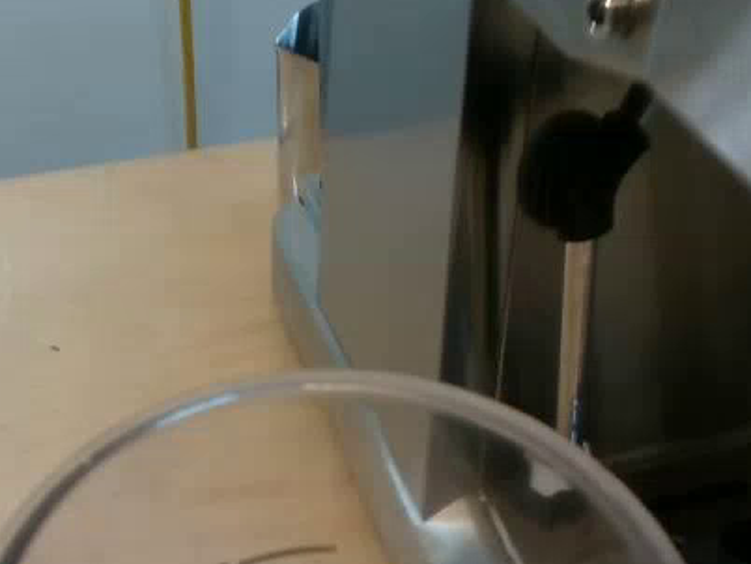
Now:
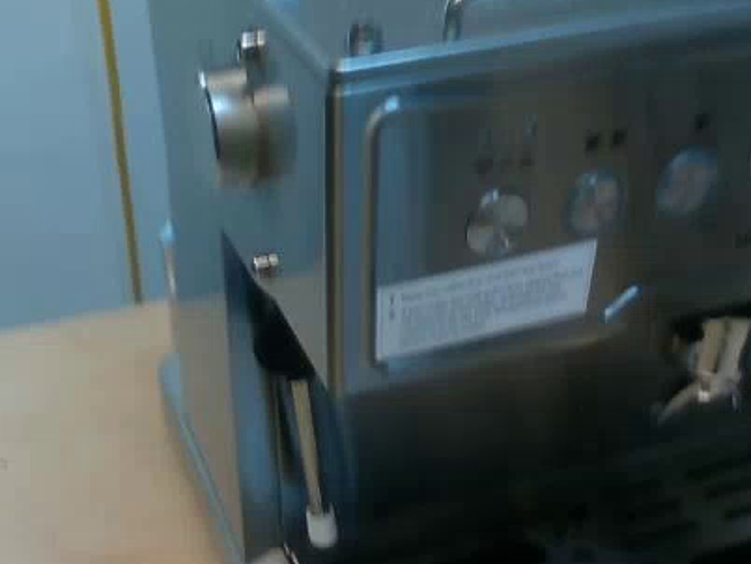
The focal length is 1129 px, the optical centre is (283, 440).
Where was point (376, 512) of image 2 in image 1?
[621, 445]
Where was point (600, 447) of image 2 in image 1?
out of view
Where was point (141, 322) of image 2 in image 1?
[231, 166]
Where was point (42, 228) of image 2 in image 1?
[81, 59]
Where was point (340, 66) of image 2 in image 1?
out of view
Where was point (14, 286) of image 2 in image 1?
[46, 131]
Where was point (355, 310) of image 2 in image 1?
out of view
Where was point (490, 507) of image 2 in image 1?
out of view
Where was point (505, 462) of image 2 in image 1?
out of view
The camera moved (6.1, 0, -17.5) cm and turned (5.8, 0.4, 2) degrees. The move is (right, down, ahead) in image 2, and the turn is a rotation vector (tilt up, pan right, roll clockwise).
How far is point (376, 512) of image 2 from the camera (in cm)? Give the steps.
In image 1: (621, 445)
Lens distortion: small
Corrected for the turn = (621, 445) rotated by (-5.8, -0.4, -2) degrees = (616, 548)
Shift in x = 616 - 376 = 240 px
Pixels from centre = 616 - 283 = 333 px
Depth = (focal length × move right - pixels from centre × move ahead) / shift = (1129 × 6.1 - 333 × (-17.5)) / 240 = (6886.9 - (-5827.5)) / 240 = 12714.4 / 240 = 53.0 cm
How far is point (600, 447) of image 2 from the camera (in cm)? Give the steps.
In image 1: out of view, so can't triangulate
Estimated depth ≈ 55.5 cm
